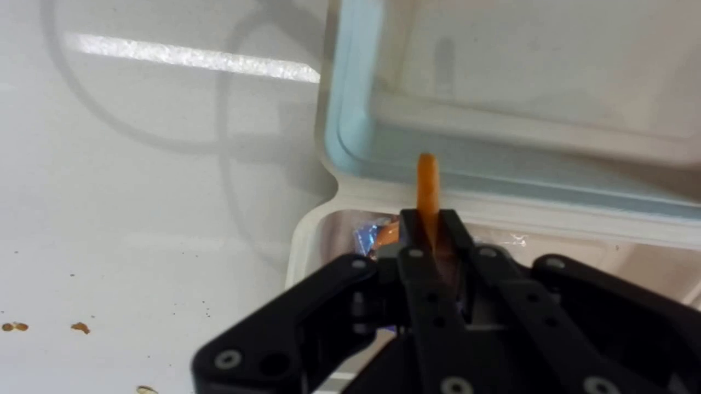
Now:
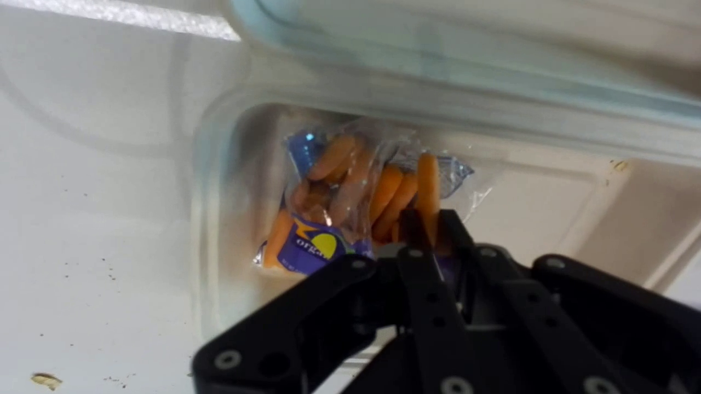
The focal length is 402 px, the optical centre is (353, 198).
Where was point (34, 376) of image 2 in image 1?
[138, 388]
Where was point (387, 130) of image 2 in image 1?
hidden
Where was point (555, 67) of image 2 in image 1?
[564, 178]
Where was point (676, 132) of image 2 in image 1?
[664, 227]
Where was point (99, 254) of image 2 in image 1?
[200, 298]
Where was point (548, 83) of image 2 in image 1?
[557, 193]
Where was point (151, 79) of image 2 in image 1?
[254, 179]
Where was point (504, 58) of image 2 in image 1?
[523, 174]
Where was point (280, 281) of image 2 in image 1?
hidden
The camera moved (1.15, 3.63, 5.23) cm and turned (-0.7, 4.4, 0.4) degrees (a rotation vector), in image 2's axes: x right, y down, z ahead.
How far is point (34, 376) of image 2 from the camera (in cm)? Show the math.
Match in image 1: (138, 388)
Lens distortion: small
Without the rotation = (138, 388) rotated by (0.7, -4.4, -0.4) degrees = (99, 392)
Parallax in x = 99 - 34 = 65 px
Pixels from centre = 99 - 353 = -254 px
Depth = (focal length × move right - pixels from centre × move ahead) / parallax = (402 × 1.15 - (-254) × 5.23) / 65 = (462.3 - (-1328.42)) / 65 = 1790.72 / 65 = 27.5 cm
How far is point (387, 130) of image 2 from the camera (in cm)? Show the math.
Match in image 1: hidden, so can't triangulate
Depth by eye ≈ 17.2 cm
